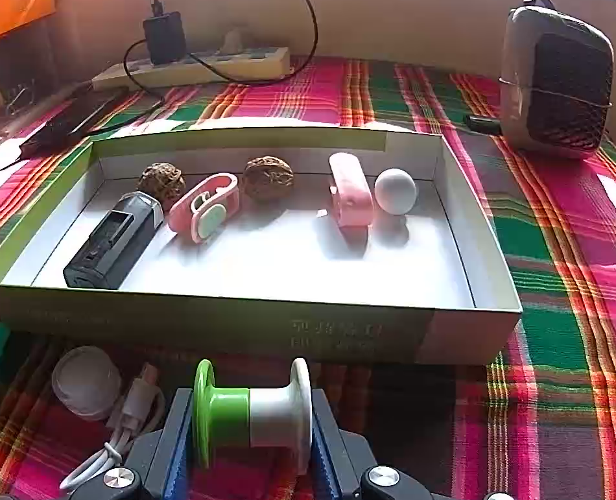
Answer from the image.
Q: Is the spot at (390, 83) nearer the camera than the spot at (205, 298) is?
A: No
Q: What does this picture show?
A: A gripper holds a green and white spool-shaped object in front of a shallow open box of small items on a colorful plaid cloth.
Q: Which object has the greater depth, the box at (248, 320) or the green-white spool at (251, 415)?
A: The box
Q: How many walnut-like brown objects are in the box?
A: There are two brown walnut-like objects in the box.
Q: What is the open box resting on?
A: The open box is on a multicolored plaid cloth.
